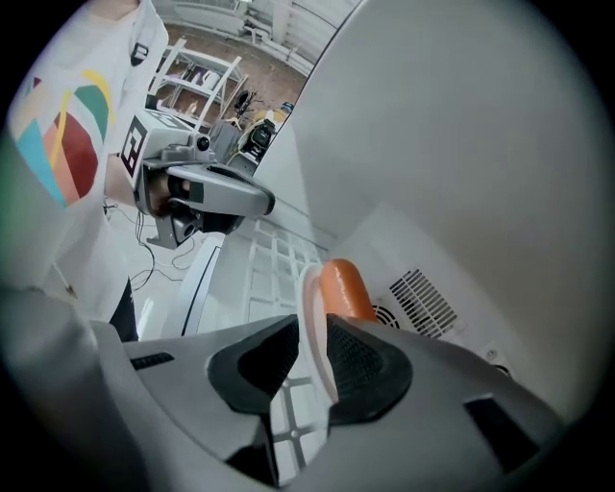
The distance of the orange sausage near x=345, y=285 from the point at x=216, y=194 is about 14.7 centimeters.
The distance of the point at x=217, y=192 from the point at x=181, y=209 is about 7.8 centimeters.
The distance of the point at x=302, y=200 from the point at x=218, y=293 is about 27.4 centimeters.
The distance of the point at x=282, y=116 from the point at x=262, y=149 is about 44.2 centimeters.
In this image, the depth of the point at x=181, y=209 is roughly 14.3 centimeters.
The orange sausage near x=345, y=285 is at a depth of 13.0 centimeters.
